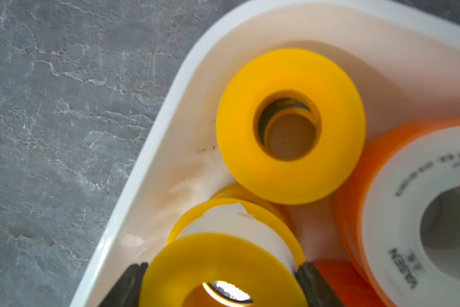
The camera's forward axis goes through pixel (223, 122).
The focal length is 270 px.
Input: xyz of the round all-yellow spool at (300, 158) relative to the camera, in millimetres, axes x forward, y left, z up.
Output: [108, -32, -14]
